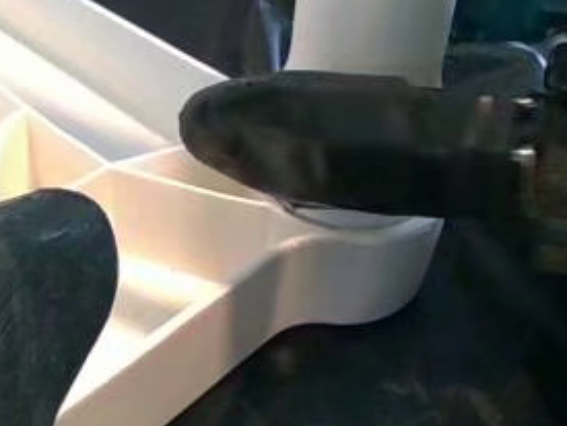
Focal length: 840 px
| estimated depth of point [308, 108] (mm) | 176 |
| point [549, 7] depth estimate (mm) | 166 |
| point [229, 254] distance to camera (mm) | 205 |
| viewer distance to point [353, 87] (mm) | 175 |
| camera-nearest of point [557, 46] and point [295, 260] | point [557, 46] |
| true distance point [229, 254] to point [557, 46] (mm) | 90 |
